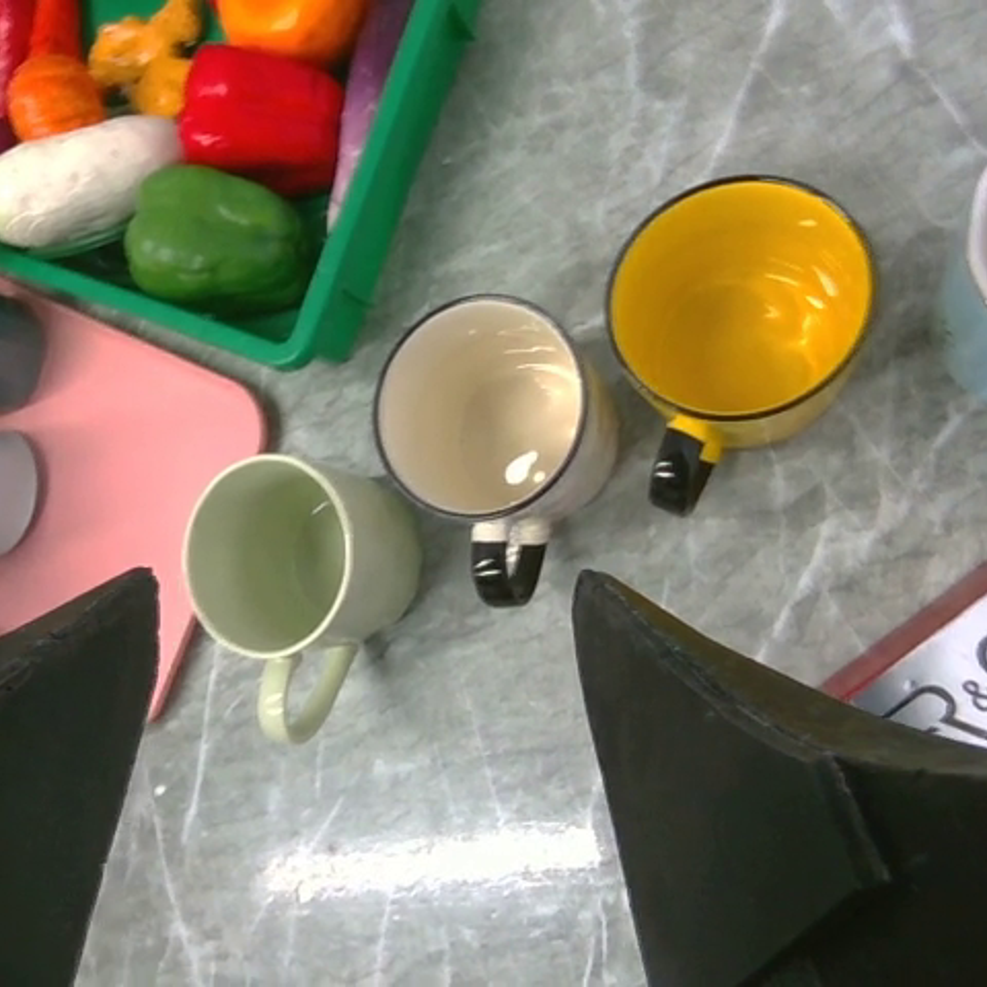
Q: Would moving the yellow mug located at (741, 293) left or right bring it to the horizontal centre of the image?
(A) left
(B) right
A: (A)
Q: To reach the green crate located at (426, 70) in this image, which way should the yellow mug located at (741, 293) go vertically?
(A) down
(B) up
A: (B)
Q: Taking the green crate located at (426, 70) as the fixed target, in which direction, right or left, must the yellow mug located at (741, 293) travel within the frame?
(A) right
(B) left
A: (B)
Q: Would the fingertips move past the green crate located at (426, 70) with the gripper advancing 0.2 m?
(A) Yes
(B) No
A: (B)
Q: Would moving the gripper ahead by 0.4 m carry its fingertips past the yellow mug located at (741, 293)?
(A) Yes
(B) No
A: (A)
